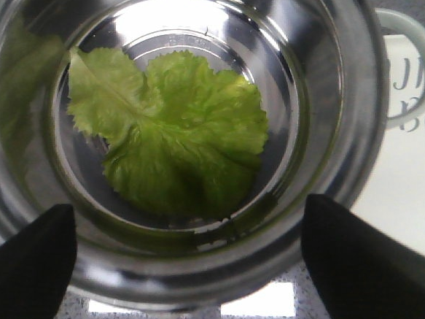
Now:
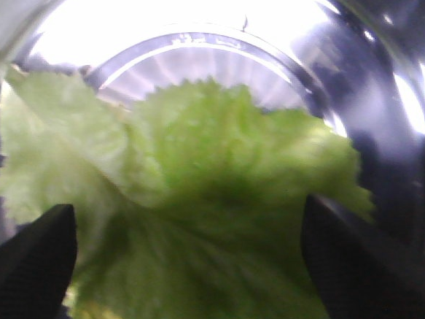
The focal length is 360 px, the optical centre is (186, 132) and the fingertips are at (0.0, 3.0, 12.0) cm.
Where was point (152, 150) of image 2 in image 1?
[157, 83]
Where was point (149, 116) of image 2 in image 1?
[156, 66]
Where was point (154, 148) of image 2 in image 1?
[158, 82]
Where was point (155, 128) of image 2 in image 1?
[159, 72]
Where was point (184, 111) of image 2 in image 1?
[173, 65]
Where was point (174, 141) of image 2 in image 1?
[168, 80]
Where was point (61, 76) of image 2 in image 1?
[111, 49]
